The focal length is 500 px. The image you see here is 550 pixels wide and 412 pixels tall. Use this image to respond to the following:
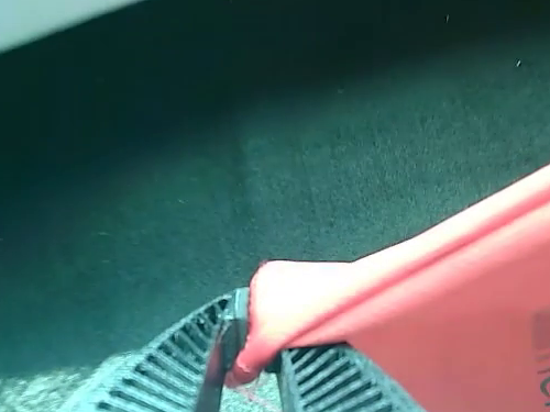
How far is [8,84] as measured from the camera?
13.43 inches

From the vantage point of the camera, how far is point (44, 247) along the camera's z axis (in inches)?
12.17

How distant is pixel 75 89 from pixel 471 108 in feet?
0.78

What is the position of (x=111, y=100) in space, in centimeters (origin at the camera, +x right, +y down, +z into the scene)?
(-10.1, -6.5, 31.6)

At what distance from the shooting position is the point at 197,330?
4.30 inches

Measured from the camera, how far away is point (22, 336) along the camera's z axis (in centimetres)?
30.1

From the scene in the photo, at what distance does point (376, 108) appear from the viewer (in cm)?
26.8

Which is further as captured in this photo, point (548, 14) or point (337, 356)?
point (548, 14)

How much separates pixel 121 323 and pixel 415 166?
18.3 cm

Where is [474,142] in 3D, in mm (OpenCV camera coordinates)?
(100, -32, 250)

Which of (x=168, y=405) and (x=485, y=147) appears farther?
(x=485, y=147)

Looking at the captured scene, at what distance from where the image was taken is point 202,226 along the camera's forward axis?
0.28 metres

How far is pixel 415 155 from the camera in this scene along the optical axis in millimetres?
257

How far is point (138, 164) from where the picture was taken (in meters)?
0.30

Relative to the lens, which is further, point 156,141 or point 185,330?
point 156,141

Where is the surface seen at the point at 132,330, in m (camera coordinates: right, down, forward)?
(-0.080, 0.070, 0.282)

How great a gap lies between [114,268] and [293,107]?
5.45 inches

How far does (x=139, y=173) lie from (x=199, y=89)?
0.06 meters

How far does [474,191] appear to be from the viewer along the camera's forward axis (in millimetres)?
246

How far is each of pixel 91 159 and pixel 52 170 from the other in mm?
28

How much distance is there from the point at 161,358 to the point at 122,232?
0.21 meters
